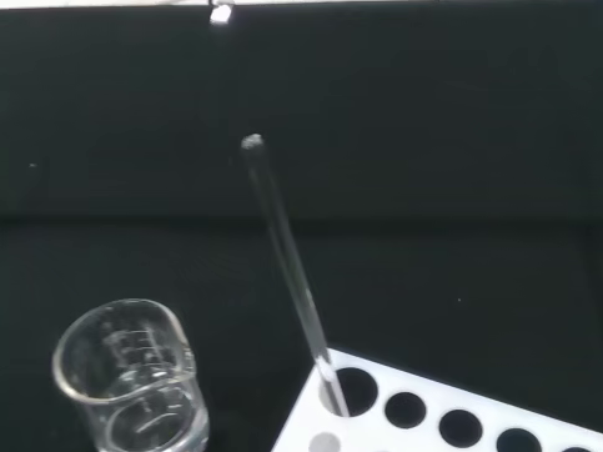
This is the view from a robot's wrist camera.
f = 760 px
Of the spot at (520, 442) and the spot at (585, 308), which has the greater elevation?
spot at (520, 442)
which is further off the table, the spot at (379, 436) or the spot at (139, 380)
spot at (379, 436)
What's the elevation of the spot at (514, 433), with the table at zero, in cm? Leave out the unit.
8.1
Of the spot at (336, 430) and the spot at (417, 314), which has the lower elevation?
spot at (417, 314)
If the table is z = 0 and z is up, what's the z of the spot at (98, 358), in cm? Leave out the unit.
6.5
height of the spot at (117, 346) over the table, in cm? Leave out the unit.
6.4
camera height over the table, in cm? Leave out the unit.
43.4
